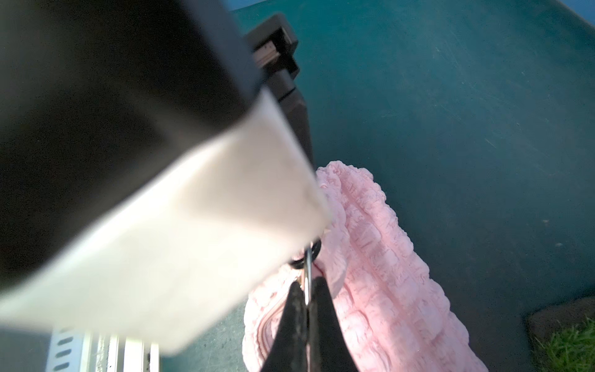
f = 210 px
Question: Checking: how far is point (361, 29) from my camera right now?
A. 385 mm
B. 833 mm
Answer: A

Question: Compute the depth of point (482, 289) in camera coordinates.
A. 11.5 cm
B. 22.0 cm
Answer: B

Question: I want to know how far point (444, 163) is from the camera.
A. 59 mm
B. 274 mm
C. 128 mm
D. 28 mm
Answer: B

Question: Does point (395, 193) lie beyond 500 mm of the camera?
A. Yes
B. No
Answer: B

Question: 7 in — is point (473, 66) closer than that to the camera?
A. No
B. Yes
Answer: A

